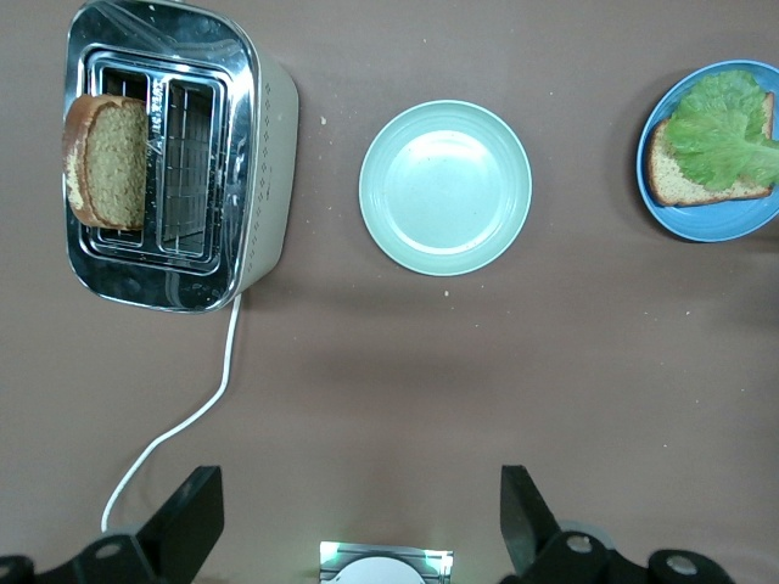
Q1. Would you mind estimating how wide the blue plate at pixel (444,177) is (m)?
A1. 0.199 m

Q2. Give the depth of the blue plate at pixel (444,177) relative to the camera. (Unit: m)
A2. 0.558 m

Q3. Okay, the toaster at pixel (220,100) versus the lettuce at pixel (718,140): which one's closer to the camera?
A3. the toaster

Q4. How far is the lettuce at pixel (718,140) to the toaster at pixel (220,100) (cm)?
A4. 51.4 cm

